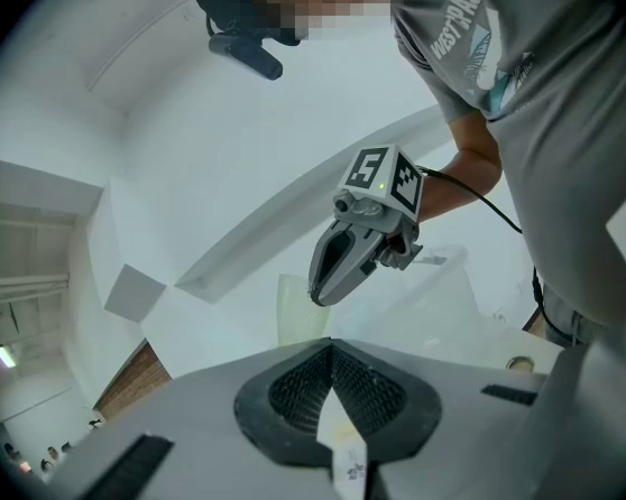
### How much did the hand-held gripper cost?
I can't tell its price from the photo.

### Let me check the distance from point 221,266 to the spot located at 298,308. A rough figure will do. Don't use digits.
Twenty-eight inches

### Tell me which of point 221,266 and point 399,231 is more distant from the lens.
Point 221,266

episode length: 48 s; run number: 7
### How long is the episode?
The episode is 48 seconds long.

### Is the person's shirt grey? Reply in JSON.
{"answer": true}

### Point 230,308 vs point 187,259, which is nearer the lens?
Point 187,259

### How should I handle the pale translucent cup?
Grip gently and keep it upright.

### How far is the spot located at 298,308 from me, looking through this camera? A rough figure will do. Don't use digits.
Seven inches

